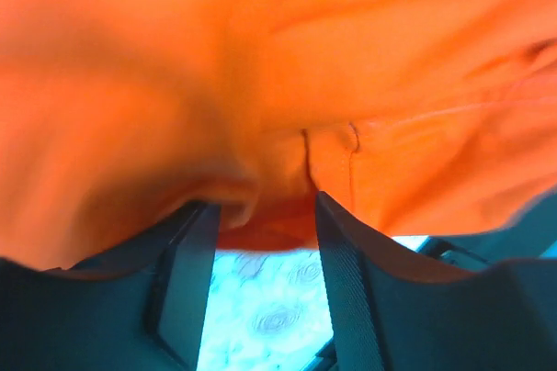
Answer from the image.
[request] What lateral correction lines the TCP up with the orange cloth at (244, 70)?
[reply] Approximately 0.7 cm left.
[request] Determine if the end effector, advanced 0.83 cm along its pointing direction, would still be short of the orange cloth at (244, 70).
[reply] Yes.
